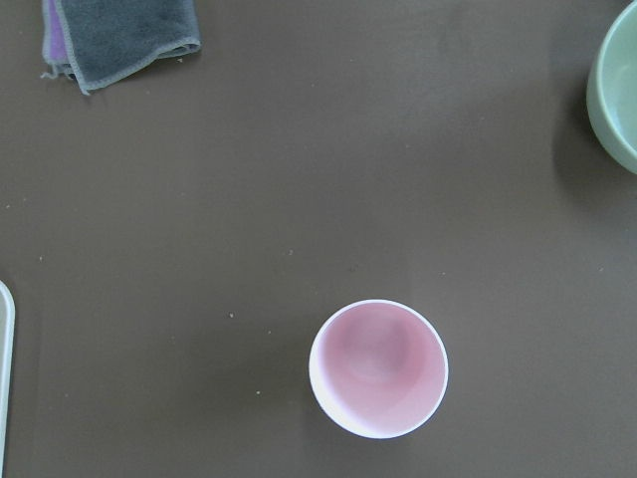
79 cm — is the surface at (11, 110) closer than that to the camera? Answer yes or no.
yes
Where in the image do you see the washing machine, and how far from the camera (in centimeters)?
I can't find the washing machine in this picture.
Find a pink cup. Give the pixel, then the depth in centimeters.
(378, 367), 33 cm
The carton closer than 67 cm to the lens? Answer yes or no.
I don't see a carton.
